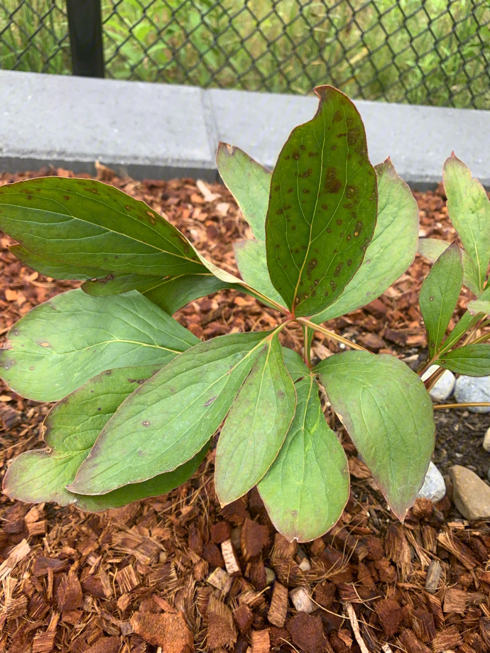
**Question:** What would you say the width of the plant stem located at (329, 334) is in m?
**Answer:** 0.003 m

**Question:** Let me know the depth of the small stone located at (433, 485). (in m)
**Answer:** 0.424 m

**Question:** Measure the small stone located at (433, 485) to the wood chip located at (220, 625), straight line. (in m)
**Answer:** 0.146 m

